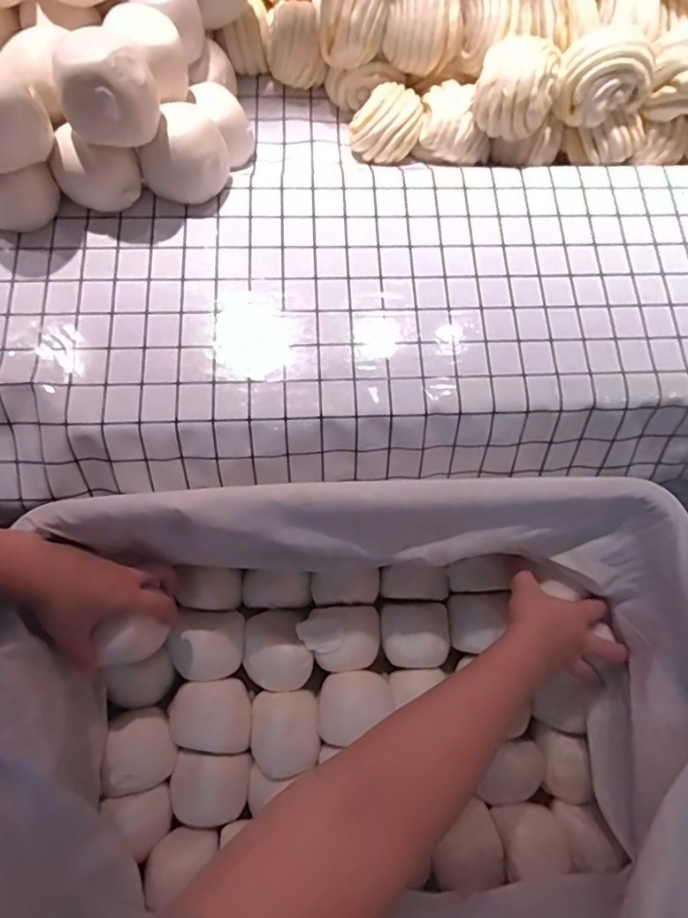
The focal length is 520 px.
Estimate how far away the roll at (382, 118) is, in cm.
63.4
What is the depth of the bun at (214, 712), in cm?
55.9
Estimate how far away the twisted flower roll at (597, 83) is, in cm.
58.0
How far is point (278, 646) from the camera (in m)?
0.57
